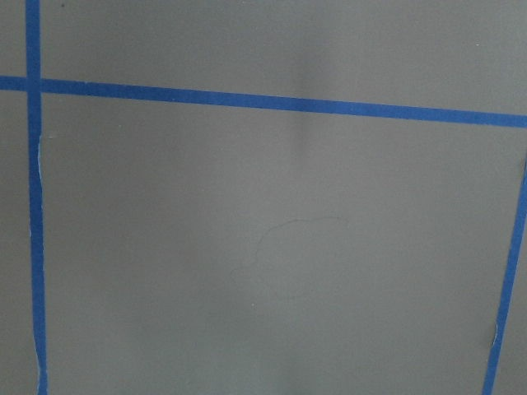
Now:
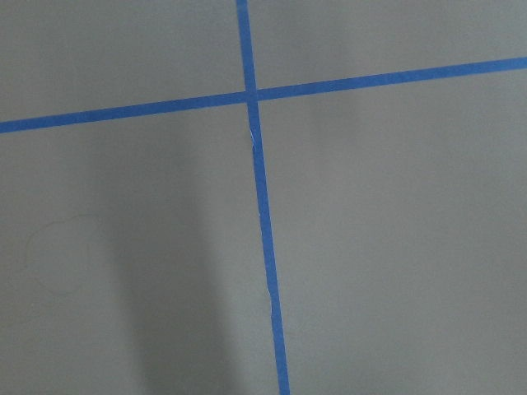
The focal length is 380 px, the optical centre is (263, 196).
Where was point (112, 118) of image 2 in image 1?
[388, 117]
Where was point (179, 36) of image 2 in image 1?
[482, 40]
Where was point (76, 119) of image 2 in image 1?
[349, 110]
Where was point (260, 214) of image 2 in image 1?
[510, 246]
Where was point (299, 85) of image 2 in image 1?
out of view
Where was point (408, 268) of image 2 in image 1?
out of view
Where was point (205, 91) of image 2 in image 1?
[493, 107]
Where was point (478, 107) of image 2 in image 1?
out of view
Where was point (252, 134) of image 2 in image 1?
[526, 162]
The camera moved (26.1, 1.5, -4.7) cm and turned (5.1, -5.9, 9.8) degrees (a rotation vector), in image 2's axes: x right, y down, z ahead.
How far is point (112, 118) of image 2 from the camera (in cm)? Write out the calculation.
Match in image 1: (388, 117)
Lens distortion: small
With the camera's turn undone = (388, 117) rotated by (-5.1, 5.9, -9.8) degrees = (417, 125)
Parallax in x = 417 - 112 = 305 px
Pixels from centre = 417 - 263 = 154 px
Depth = (focal length · move right - pixels from centre · move ahead) / parallax = (380 · 26.1 - 154 · (-4.7)) / 305 = (9918 - (-723.8)) / 305 = 10641.8 / 305 = 34.9 cm
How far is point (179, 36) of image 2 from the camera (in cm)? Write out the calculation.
Match in image 1: (482, 40)
Lens distortion: small
With the camera's turn undone = (482, 40) rotated by (-5.1, 5.9, -9.8) degrees = (499, 31)
Parallax in x = 499 - 179 = 320 px
Pixels from centre = 499 - 263 = 236 px
Depth = (focal length · move right - pixels from centre · move ahead) / parallax = (380 · 26.1 - 236 · (-4.7)) / 320 = (9918 - (-1109.2)) / 320 = 11027.2 / 320 = 34.5 cm
